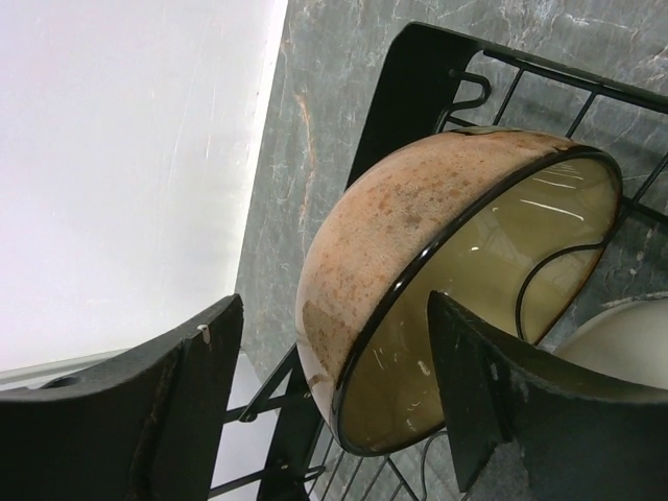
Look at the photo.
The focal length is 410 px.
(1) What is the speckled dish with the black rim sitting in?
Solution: Rack
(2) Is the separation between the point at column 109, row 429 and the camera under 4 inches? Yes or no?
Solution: yes
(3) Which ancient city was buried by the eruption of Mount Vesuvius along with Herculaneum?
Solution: The Roman city of Pompeii was buried by the eruption.
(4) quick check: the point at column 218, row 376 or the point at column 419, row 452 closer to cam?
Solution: point at column 218, row 376
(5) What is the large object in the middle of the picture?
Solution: It is a bowl with a speckled pinkish-brown outside and a dark rim.
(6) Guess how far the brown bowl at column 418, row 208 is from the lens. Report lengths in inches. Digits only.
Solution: 4.0
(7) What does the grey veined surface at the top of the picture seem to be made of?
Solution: Marble or similar stone
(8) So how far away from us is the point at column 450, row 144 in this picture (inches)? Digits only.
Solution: 4.5
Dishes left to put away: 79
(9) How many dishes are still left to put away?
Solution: 79 dishes
